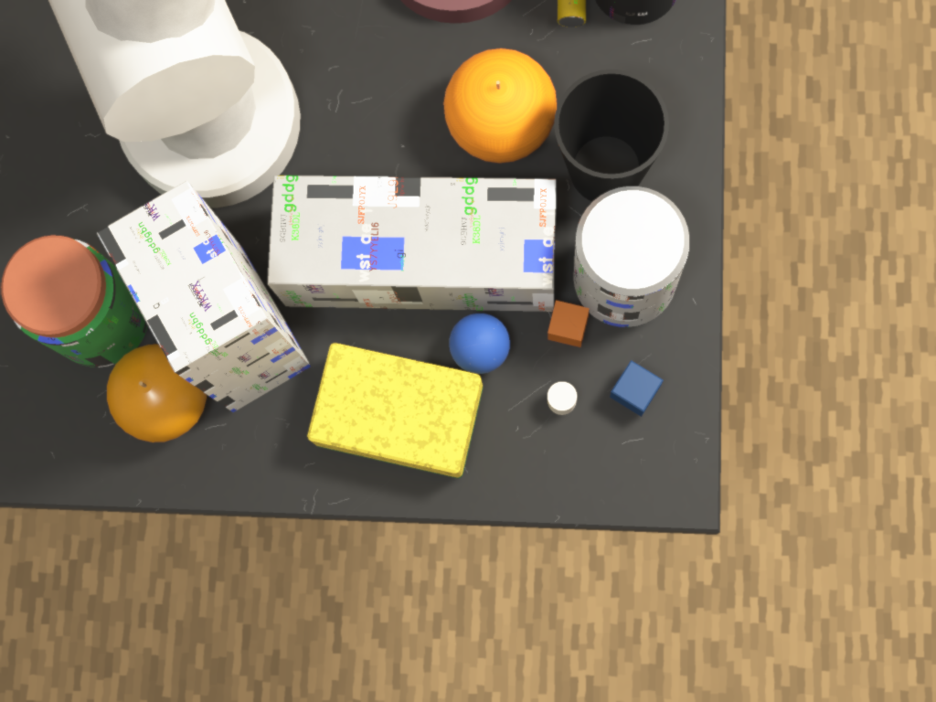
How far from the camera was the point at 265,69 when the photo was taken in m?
1.093

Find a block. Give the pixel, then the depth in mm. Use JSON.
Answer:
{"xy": [568, 324], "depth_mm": 1057}

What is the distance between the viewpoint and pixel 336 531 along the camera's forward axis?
189.6 cm

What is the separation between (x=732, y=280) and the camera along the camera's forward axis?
1927 mm

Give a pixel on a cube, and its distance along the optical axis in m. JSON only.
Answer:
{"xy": [636, 388], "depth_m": 1.043}

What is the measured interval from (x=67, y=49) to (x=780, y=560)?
1.109 meters

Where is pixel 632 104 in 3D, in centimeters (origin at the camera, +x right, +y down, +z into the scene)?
(11.4, -17.1, 104.1)

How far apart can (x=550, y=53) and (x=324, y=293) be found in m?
0.253

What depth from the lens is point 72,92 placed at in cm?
113.5

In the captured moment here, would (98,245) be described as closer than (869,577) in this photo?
Yes

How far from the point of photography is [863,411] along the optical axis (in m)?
1.887

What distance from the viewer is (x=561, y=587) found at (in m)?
1.868

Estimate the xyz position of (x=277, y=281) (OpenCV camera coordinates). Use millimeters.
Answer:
(-130, -48, 1023)

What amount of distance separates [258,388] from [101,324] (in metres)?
0.121

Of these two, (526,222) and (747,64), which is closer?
(526,222)

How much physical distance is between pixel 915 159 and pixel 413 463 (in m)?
1.147

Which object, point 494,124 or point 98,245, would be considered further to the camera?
point 98,245

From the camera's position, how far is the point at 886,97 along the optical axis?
1.960 m

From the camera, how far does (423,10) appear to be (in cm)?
111.8
